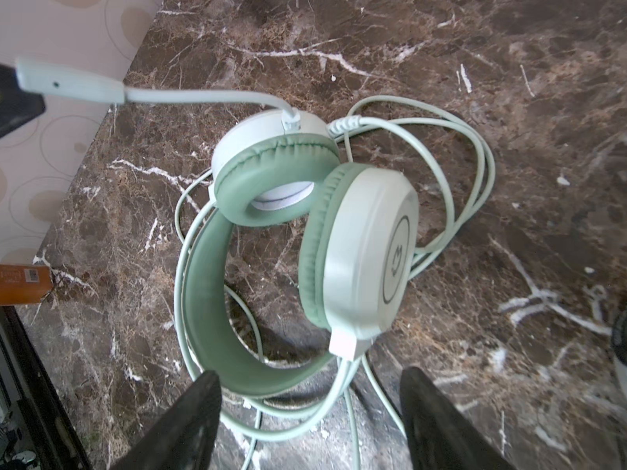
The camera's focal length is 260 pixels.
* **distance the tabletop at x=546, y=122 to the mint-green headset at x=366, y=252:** 7.0 inches
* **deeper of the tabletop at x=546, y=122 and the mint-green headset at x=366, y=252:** the tabletop
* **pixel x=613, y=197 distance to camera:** 6.7 inches
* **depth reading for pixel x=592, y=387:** 6.3 inches
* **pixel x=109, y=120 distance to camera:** 16.2 inches
